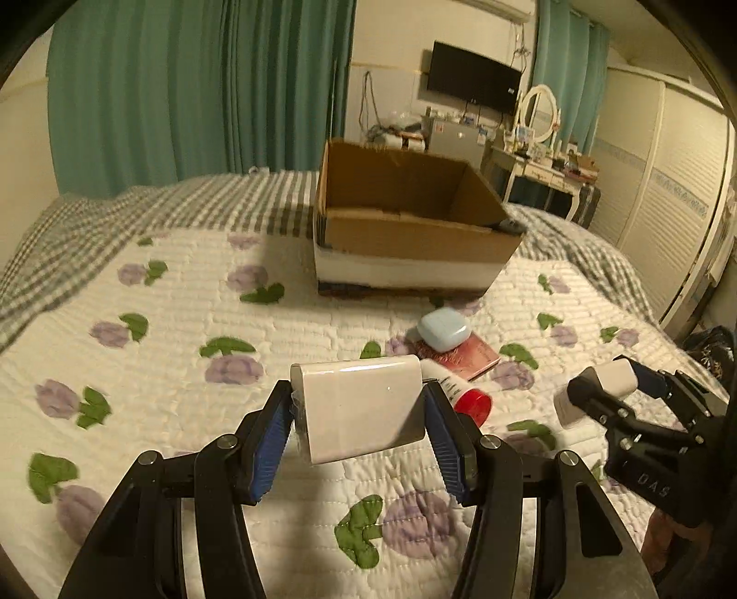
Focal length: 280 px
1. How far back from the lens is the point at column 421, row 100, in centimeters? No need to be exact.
158
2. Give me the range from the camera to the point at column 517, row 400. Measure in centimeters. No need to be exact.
23
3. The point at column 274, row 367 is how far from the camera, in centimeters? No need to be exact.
24
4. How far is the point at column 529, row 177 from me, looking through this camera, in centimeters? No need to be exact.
154
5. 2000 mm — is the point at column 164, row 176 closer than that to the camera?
yep
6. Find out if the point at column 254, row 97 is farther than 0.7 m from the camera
yep
